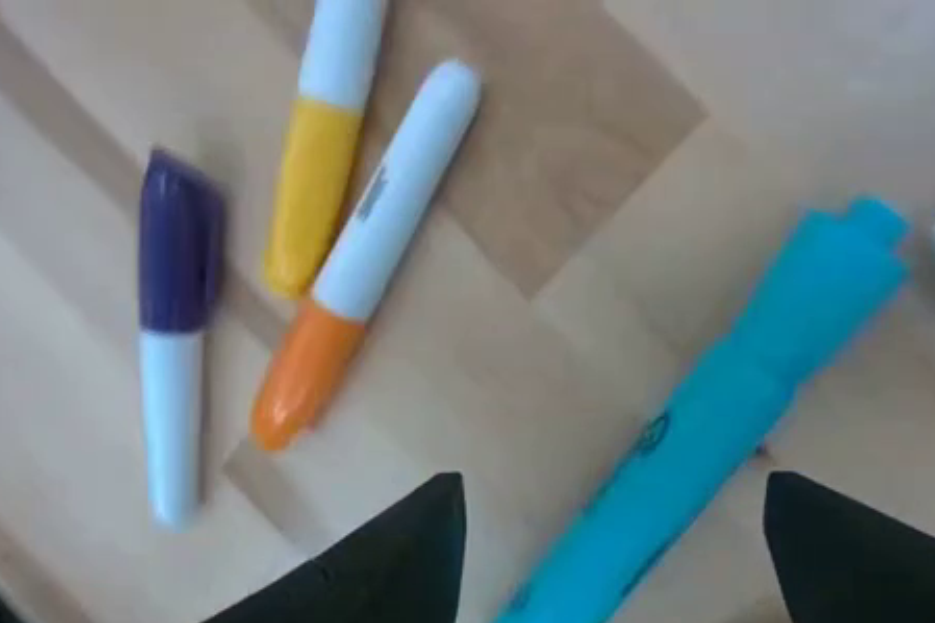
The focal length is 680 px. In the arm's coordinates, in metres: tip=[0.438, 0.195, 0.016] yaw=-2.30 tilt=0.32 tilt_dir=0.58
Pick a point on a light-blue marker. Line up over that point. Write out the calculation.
Light-blue marker: at (684, 469)
Going straight down, the gripper lands at: (626, 471)
Offset right in the picture ≈ 0.010 m
Offset up in the picture ≈ 0.002 m
Picture right, in the arm's axes = (cos(yaw), sin(yaw)) = (cos(-2.30), sin(-2.30)) = (-0.666, -0.746)
Picture up, in the arm's axes = (-sin(yaw), cos(yaw)) = (0.746, -0.666)
Move = offset right × picture right + offset up × picture up = 0.010 × (-0.666, -0.746) + 0.002 × (0.746, -0.666) = (-0.005, -0.009) m
Goal = tip + move = (0.438, 0.195) + (-0.005, -0.009) = (0.433, 0.186) m
Distance to move = √((-0.005)² + (-0.009)²) = 0.010 m
Lined up before the move (within 0.02 m)? 0.010 < 0.02, so yes
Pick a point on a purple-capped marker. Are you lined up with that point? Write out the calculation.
Purple-capped marker: at (175, 355)
Going straight down, the gripper lands at: (626, 471)
Offset right in the picture ≈ -0.102 m
Offset up in the picture ≈ 0.012 m
Picture right, in the arm's axes = (cos(yaw), sin(yaw)) = (cos(-2.30), sin(-2.30)) = (-0.666, -0.746)
Picture up, in the arm's axes = (-sin(yaw), cos(yaw)) = (0.746, -0.666)
Move = offset right × picture right + offset up × picture up = -0.102 × (-0.666, -0.746) + 0.012 × (0.746, -0.666) = (0.077, 0.068) m
Goal = tip + move = (0.438, 0.195) + (0.077, 0.068) = (0.515, 0.263) m
Distance to move = √(0.077² + 0.068²) = 0.103 m
Lined up (within 0.02 m)? 0.103 ≥ 0.02, so no
